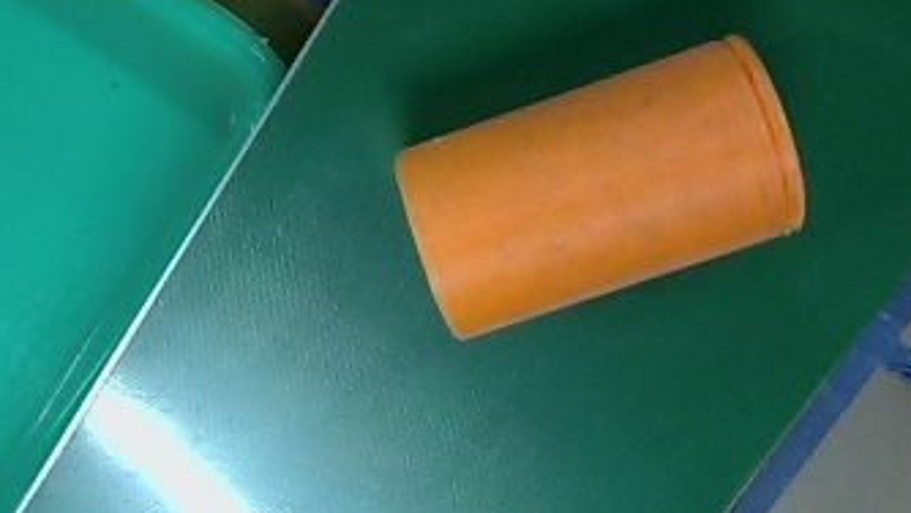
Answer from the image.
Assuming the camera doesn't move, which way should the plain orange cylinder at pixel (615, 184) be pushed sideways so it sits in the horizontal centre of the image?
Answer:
Left.
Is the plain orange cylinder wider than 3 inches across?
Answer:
No.
